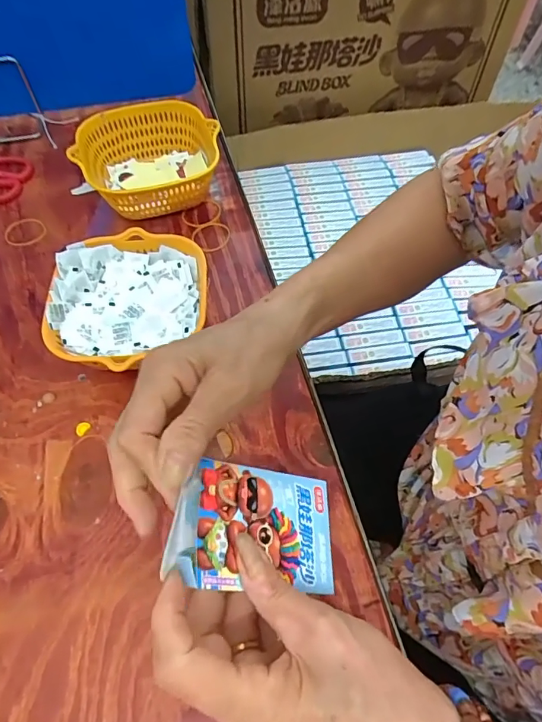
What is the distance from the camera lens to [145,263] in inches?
17.30

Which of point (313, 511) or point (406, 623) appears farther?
point (406, 623)

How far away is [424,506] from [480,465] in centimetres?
15.5

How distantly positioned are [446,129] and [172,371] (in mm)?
841

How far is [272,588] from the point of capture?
0.717ft

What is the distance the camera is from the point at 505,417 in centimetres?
23.6

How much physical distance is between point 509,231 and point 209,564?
29.3 centimetres

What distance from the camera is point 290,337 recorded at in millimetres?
263

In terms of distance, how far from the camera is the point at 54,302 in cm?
39.2

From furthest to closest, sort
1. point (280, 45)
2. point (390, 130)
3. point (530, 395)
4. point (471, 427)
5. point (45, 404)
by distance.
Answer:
1. point (390, 130)
2. point (280, 45)
3. point (45, 404)
4. point (471, 427)
5. point (530, 395)

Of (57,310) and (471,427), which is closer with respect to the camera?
(471,427)

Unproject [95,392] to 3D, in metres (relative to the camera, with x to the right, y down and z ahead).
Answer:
(-0.163, 0.029, 0.417)

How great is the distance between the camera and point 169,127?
551 millimetres

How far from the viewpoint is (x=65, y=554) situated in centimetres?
34.5

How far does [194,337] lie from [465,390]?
0.535 ft

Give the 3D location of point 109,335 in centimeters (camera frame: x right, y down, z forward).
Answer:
(-14.2, -2.3, 39.7)

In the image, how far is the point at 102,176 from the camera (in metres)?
0.529

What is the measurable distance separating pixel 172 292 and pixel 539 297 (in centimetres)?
30.9

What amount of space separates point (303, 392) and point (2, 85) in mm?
558

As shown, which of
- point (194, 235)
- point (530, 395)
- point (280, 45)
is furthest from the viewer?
point (280, 45)

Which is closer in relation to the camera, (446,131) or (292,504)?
(292,504)

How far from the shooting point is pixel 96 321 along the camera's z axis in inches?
15.90

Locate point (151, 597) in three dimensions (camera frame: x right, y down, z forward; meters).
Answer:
(-0.089, 0.176, 0.336)
